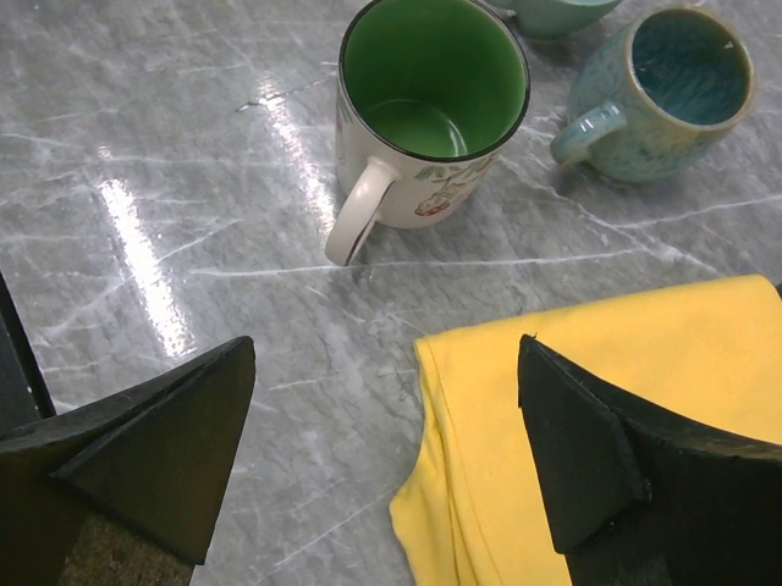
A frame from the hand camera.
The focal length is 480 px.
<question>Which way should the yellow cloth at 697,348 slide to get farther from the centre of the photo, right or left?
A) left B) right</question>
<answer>B</answer>
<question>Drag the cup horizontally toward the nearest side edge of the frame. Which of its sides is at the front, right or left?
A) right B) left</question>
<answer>A</answer>
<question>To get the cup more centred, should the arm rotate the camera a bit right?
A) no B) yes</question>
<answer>B</answer>
